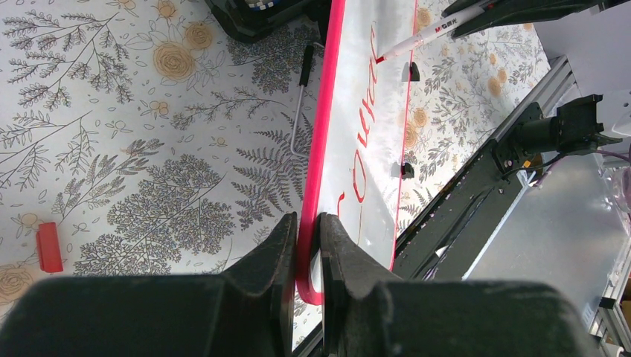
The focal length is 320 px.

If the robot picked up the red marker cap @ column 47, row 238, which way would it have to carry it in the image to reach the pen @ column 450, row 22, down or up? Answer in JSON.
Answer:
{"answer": "up"}
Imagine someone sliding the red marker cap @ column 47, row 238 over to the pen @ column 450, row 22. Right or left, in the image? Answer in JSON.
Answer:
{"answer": "right"}
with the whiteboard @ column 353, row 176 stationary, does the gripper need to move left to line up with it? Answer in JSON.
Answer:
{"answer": false}
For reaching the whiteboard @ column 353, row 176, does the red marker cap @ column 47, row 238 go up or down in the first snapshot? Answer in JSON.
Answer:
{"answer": "up"}
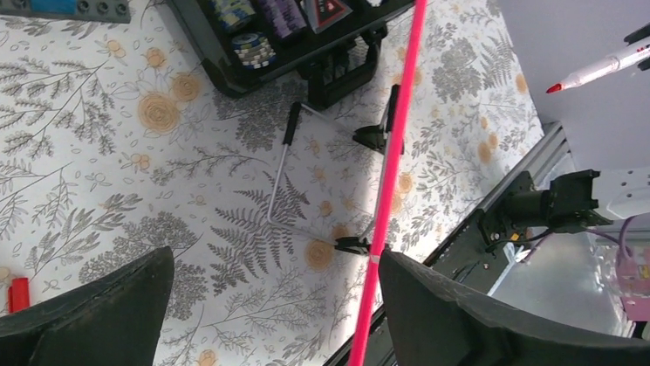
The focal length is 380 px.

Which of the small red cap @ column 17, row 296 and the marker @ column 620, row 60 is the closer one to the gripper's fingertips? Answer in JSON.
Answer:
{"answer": "marker"}
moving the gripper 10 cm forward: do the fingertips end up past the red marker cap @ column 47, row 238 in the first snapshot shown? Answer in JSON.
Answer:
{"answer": true}
